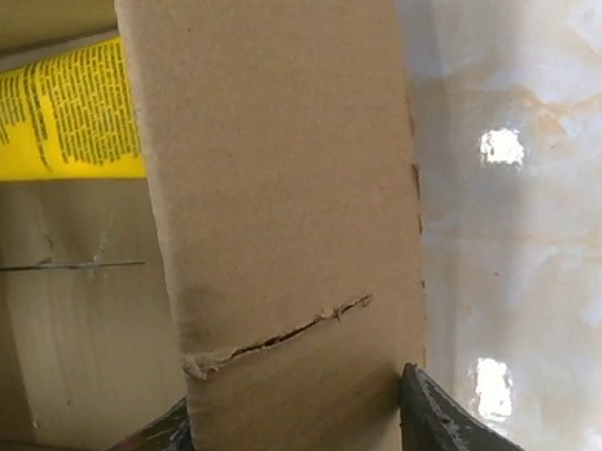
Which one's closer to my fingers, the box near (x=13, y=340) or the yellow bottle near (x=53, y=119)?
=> the yellow bottle
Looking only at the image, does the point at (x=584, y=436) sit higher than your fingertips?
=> no
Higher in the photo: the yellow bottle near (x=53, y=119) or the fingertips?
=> the yellow bottle near (x=53, y=119)
